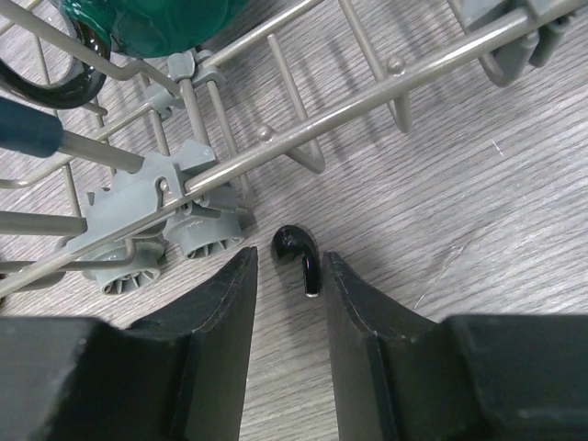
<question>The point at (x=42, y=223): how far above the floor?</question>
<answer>9.0 cm</answer>
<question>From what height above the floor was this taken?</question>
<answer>15.1 cm</answer>
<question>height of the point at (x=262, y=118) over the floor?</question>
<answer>0.0 cm</answer>
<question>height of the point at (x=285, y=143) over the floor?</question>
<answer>7.9 cm</answer>
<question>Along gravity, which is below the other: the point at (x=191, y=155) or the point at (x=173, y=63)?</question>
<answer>the point at (x=173, y=63)</answer>
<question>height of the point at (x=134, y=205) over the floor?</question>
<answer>8.1 cm</answer>
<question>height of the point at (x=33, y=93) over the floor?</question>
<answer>7.8 cm</answer>
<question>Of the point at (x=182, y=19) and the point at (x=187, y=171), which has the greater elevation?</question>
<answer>the point at (x=187, y=171)</answer>
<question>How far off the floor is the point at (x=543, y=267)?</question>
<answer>0.0 cm</answer>
